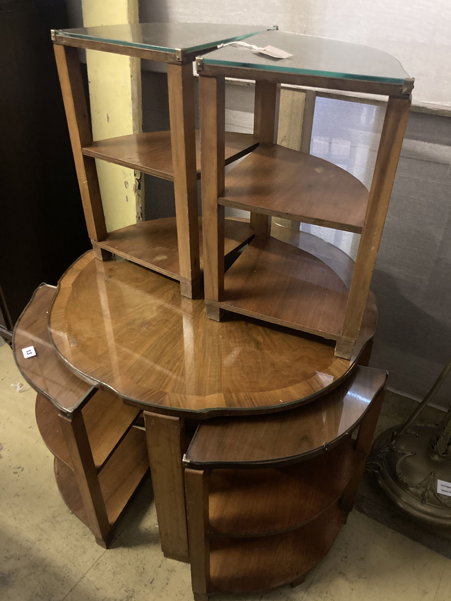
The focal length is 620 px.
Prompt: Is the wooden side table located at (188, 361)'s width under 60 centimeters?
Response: No

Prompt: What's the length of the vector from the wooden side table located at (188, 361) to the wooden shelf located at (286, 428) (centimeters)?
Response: I get 24.0 centimeters.

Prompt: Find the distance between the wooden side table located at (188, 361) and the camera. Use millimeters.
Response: Somewhere near 1262 millimeters.

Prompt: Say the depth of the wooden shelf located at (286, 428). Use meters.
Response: It's roughly 1.184 meters from the lens.

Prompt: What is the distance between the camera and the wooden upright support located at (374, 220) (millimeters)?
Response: I'd estimate 1060 millimeters.

